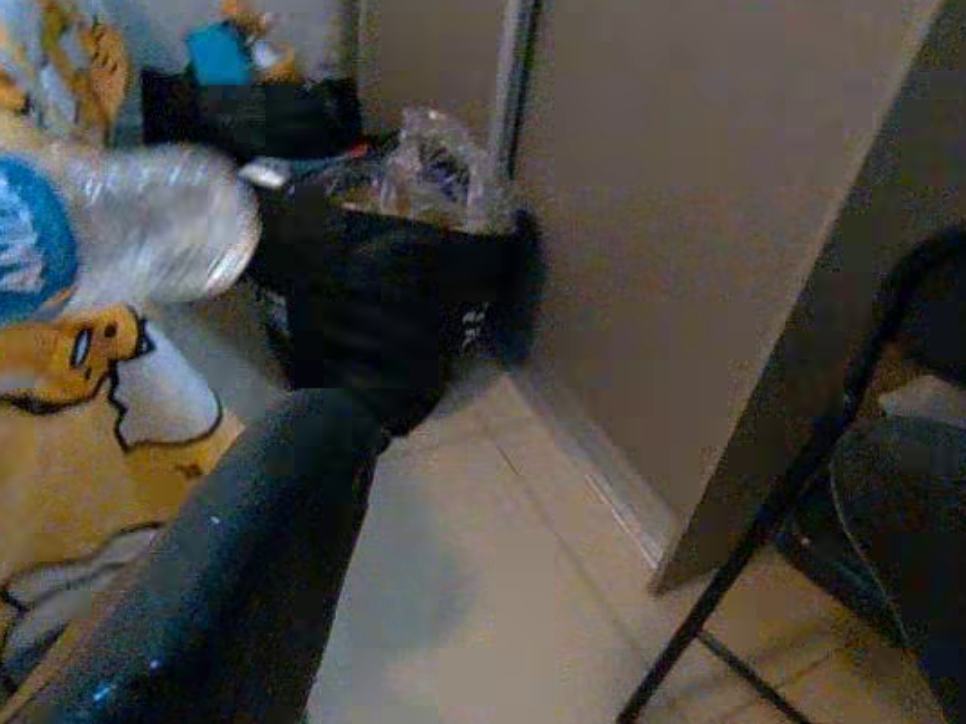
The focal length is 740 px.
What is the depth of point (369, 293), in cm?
101.7
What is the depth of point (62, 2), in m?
1.025
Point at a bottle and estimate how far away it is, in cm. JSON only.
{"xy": [82, 226], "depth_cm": 25.8}
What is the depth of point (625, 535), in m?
0.995
